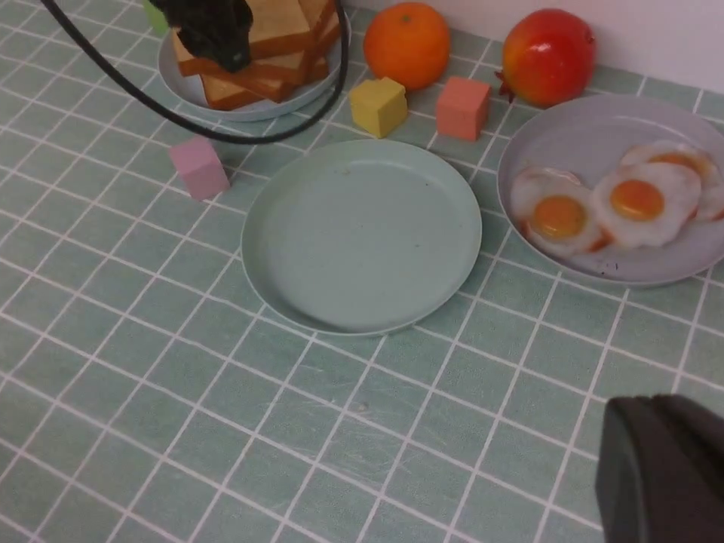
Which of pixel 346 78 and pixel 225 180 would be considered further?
pixel 346 78

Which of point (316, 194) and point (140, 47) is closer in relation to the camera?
point (316, 194)

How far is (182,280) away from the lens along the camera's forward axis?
1.796 ft

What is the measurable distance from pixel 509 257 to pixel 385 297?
0.100 m

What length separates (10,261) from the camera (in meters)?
0.581

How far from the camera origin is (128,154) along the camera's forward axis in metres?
0.634

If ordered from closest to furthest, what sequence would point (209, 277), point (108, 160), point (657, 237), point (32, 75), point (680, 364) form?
1. point (680, 364)
2. point (657, 237)
3. point (209, 277)
4. point (108, 160)
5. point (32, 75)

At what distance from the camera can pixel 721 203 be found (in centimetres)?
51.2

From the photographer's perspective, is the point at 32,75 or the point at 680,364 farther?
the point at 32,75

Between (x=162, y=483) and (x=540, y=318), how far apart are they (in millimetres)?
283

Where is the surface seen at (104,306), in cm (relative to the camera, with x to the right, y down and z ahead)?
(-20.2, 2.8, 54.3)

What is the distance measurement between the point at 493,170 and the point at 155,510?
1.193ft

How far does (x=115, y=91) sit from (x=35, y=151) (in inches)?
3.80

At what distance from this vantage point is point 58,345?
1.731 ft

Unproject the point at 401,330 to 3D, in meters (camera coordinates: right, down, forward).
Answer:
(0.029, 0.043, 0.496)

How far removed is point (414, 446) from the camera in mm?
447

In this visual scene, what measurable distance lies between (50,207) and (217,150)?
153 mm

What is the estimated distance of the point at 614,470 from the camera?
9.6cm

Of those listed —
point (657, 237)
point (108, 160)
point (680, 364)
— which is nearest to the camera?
point (680, 364)

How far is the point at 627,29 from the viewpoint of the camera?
580mm

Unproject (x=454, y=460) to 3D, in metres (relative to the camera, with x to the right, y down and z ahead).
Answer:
(0.060, 0.122, 0.439)

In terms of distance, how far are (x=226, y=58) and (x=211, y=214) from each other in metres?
0.133

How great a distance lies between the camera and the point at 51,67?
0.719m
